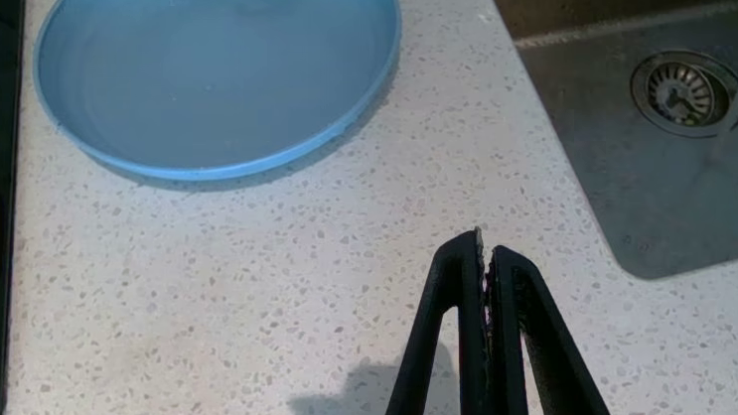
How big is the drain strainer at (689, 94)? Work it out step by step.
Real span ≈ 9.8 cm
Edge pixels: (635, 72), (726, 109)
Span in the image = √((726 - 635)² + (109 - 72)²) = 98 px
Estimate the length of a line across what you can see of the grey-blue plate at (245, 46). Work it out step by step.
Real span ≈ 19.9 cm
Edge pixels: (34, 70), (400, 29)
Span in the image = √((400 - 34)² + (70 - 29)²) = 368 px
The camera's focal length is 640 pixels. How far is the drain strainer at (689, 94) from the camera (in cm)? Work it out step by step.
Distance from the camera = focal length × real span / span in the image = 640 × 9.8 / 98 = 64.0 cm
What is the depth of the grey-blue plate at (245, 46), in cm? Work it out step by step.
Distance from the camera = focal length × real span / span in the image = 640 × 19.9 / 368 = 34.6 cm
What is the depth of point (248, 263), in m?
0.322
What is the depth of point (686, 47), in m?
0.674
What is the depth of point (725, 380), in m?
0.289
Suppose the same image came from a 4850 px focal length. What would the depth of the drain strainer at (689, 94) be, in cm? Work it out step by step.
Distance from the camera = focal length × real span / span in the image = 4850 × 9.8 / 98 = 485.0 cm
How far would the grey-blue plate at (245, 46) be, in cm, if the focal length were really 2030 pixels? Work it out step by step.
Distance from the camera = focal length × real span / span in the image = 2030 × 19.9 / 368 = 109.8 cm
